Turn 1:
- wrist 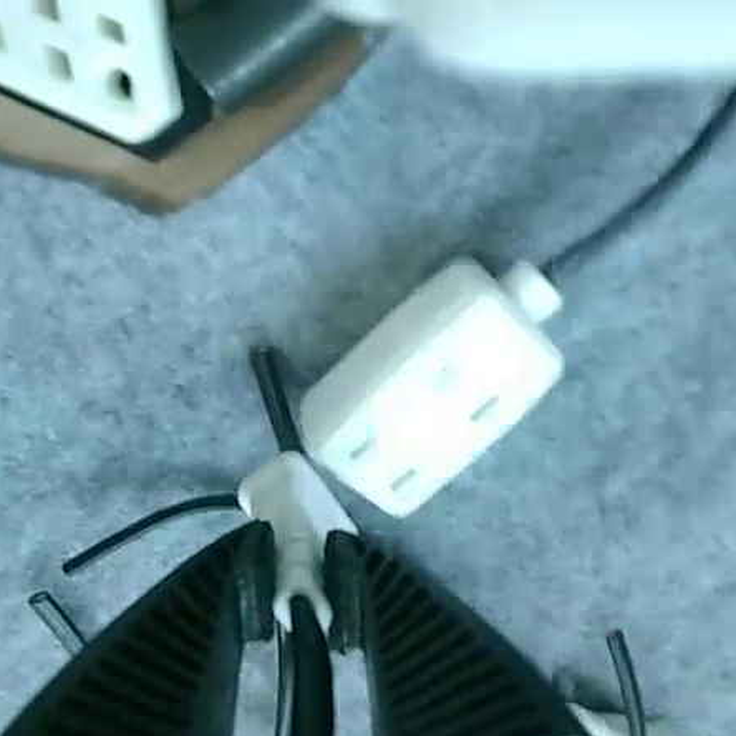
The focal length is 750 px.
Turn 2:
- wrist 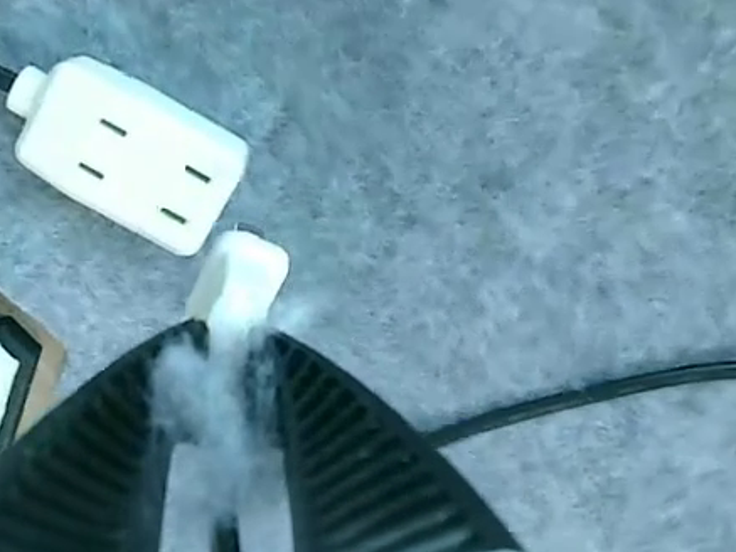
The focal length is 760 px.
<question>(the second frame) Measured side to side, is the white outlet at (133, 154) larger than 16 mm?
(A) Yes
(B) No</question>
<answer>A</answer>
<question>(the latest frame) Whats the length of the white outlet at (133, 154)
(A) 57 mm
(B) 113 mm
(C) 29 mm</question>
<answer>A</answer>
